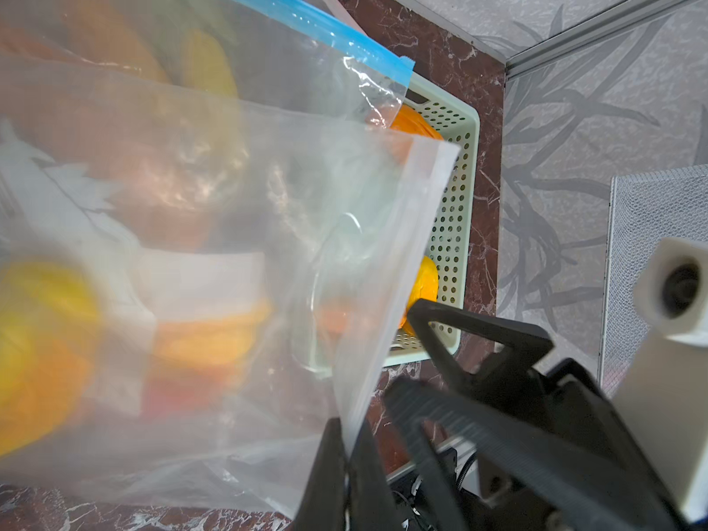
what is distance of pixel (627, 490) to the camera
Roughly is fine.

Measured from the camera, pixel (627, 490) is 90 mm away.

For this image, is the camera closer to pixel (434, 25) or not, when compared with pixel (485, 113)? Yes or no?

yes

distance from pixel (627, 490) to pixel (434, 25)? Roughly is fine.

Taking depth into account, pixel (627, 490) and pixel (434, 25) are 601 mm apart.

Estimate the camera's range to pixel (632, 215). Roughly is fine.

Pixel (632, 215) sits 483 mm from the camera.

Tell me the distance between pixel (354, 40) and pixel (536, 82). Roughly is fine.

The direct distance between pixel (354, 40) and pixel (536, 82) works out to 662 mm.

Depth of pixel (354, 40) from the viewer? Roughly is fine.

Pixel (354, 40) appears at a camera distance of 173 mm.

